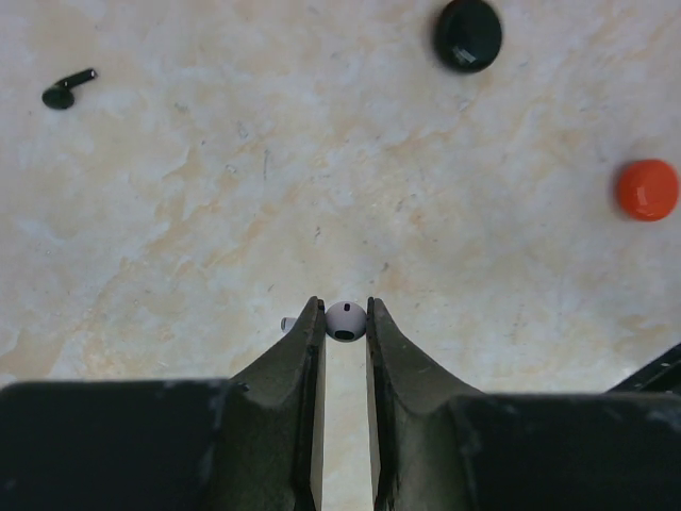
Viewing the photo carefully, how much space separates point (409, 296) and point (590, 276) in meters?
0.155

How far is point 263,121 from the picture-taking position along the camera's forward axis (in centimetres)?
26.5

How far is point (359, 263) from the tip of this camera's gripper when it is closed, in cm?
14.0

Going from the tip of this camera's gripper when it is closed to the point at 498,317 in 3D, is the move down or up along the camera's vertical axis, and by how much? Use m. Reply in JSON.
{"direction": "down", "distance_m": 0.028}

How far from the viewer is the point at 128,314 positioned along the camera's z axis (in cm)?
25.7

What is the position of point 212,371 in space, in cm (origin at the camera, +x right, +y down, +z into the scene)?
(-8.8, 7.5, 27.2)

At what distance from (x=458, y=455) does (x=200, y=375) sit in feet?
0.869

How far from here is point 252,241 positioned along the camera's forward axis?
0.887ft

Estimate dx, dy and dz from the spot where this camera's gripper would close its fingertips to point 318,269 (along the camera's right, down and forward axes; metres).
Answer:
(-0.019, -0.010, 0.133)

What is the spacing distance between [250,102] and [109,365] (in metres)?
0.187

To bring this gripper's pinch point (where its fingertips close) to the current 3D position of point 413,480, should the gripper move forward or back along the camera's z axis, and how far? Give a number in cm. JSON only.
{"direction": "back", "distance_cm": 9.3}

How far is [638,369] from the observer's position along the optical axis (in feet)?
1.158

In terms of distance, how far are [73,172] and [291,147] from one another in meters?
0.130

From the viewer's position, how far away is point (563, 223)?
12.68 inches

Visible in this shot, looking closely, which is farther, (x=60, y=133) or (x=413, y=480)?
(x=60, y=133)

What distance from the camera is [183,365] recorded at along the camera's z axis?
0.878 ft

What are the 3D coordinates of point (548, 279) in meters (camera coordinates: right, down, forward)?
(0.158, 0.018, 0.324)

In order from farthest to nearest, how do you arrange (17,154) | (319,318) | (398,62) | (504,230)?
(504,230)
(398,62)
(17,154)
(319,318)

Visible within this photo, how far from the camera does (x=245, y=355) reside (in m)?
0.276

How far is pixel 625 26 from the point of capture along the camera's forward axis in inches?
12.56

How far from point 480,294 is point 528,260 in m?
0.047

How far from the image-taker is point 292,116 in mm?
269

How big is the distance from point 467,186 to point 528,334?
0.415 ft

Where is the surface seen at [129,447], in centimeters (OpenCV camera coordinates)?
(-1.6, 1.4, 3.1)

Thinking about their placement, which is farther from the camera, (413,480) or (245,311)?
(245,311)

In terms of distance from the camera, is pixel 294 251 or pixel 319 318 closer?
pixel 319 318

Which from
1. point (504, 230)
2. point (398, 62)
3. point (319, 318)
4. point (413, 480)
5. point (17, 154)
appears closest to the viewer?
point (413, 480)
